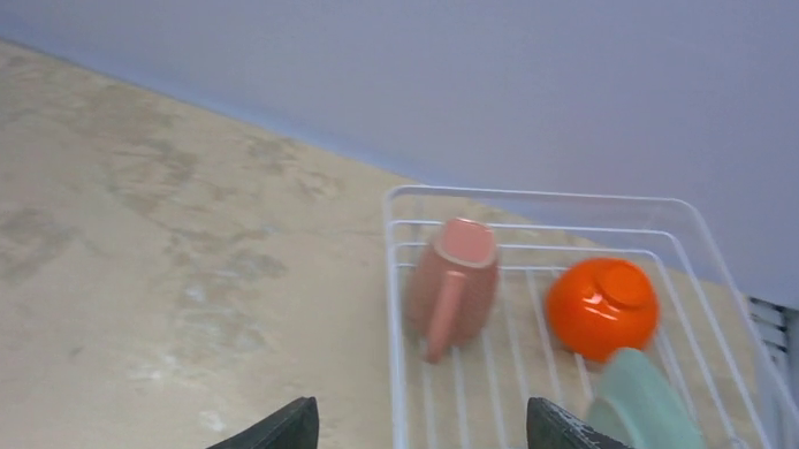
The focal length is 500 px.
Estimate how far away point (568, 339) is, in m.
0.474
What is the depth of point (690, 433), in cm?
25.8
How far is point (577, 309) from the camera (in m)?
0.462
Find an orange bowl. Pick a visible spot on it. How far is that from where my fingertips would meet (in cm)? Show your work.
Where the fingertips would meet: at (421, 403), depth ≈ 14.6 cm
Orange bowl: at (601, 299), depth ≈ 45.2 cm
Forward = object depth − fingertip depth = 45.2 − 14.6 = 30.6 cm
Right of the fingertips ≈ 15.8 cm
Down from the fingertips ≈ -1.8 cm
Total distance = √(forward² + right² + down²) = √(30.6² + 15.8² + (-1.8)²) = 34.5 cm
